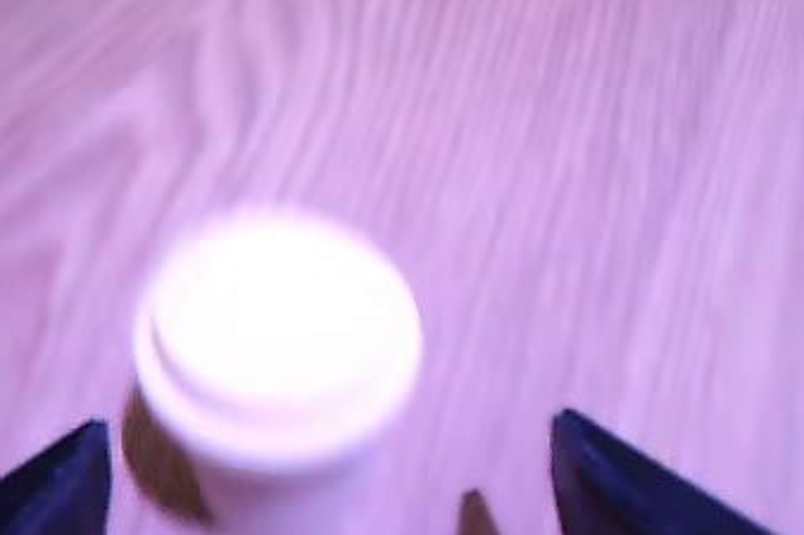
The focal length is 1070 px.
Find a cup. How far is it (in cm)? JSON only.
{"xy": [279, 338], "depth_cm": 13.2}
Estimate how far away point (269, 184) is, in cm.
20.9
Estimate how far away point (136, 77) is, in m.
0.23
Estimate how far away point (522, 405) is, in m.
0.17
